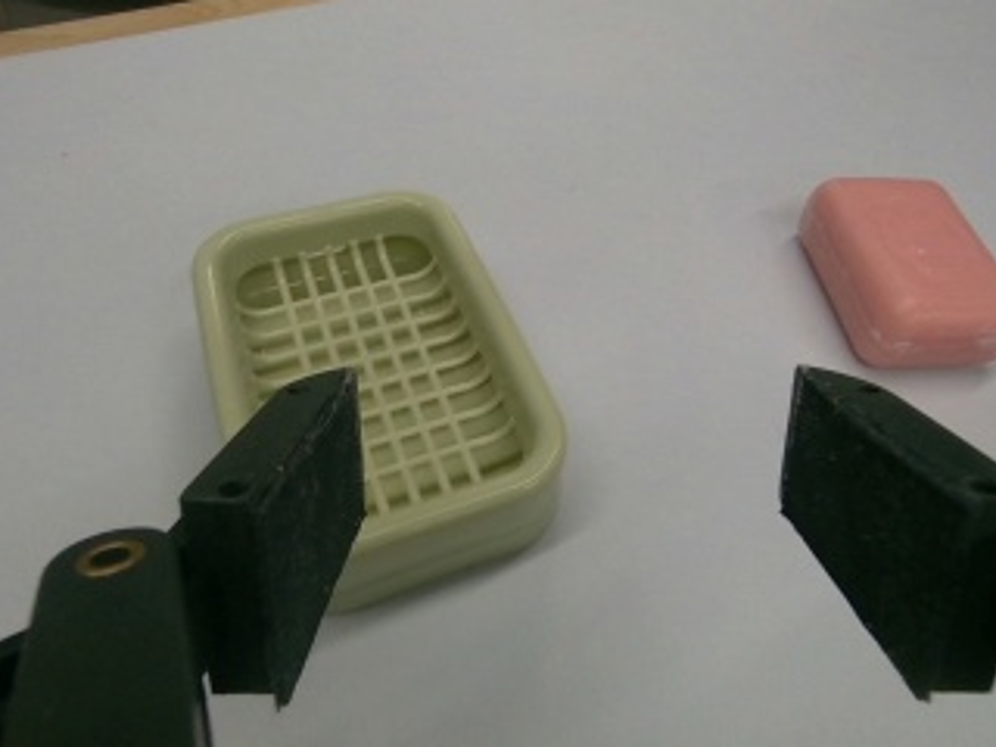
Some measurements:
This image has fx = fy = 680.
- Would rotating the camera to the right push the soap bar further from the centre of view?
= no
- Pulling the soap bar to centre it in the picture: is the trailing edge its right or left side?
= right
